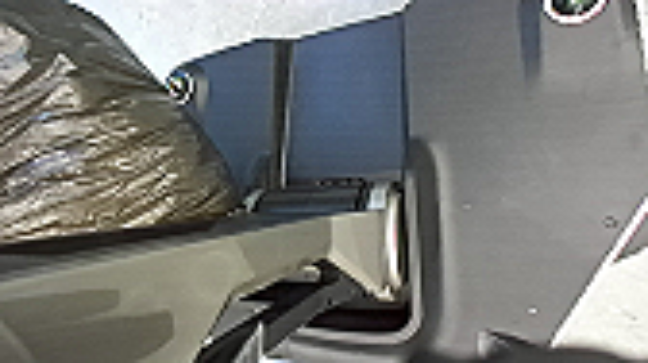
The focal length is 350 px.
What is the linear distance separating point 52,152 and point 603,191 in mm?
446

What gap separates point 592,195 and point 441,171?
13.7 centimetres

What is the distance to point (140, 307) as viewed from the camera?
0.415 ft

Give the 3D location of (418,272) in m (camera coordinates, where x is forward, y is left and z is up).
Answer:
(0.358, -0.098, -0.093)

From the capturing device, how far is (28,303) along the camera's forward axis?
0.351ft

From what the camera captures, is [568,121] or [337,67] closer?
[568,121]

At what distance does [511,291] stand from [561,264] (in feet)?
0.172

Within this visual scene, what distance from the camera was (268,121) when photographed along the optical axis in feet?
1.633

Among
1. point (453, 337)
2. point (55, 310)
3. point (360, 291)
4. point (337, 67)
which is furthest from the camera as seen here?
point (337, 67)

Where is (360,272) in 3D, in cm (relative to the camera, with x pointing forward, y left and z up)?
(28.8, -3.1, -7.5)

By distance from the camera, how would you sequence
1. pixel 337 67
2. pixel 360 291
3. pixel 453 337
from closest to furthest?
pixel 360 291 → pixel 453 337 → pixel 337 67

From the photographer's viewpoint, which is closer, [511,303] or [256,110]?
[511,303]

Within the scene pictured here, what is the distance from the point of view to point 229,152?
518 mm

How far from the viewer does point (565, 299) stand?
0.329 metres

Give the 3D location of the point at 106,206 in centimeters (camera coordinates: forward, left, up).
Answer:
(23.0, 14.3, -1.7)

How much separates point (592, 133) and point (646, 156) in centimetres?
4.6

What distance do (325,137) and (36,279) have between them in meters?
0.382

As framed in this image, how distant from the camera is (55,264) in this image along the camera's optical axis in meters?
0.119

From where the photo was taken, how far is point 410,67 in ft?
1.313

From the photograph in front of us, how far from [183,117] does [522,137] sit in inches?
12.80

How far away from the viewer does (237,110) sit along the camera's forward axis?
52.0cm

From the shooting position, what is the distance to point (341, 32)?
1.559 feet

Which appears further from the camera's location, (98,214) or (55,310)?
(98,214)
